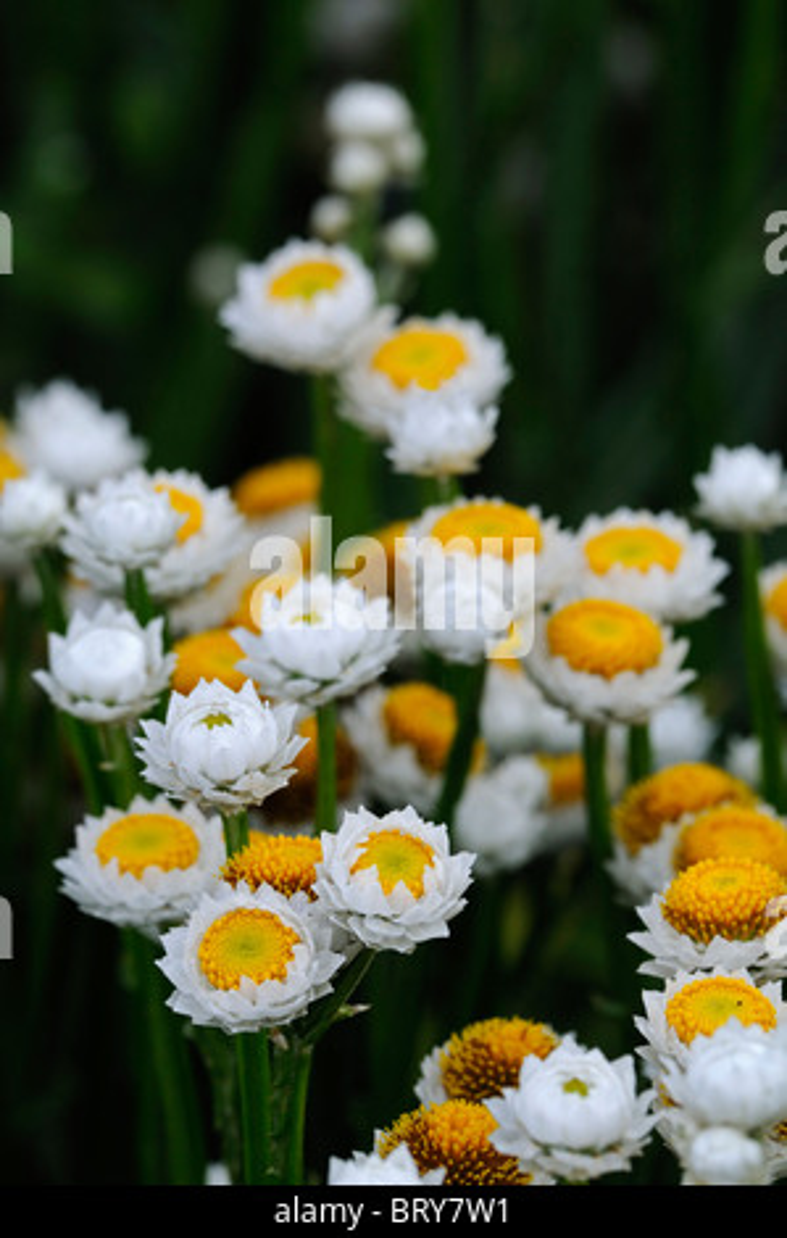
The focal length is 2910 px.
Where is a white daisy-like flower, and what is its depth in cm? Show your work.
Pixel: (248, 960)
Opposite edges: (164, 973), (330, 944)
Size in the image = √((330 - 164)² + (973 - 944)²) = 169 px
Actual size ≈ 1.7 cm
Distance from the camera = focal length × actual size / size in the image = 2910 × 1.7 / 169 = 29.3 cm
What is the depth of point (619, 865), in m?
0.364
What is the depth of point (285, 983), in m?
0.290
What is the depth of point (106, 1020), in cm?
41.4
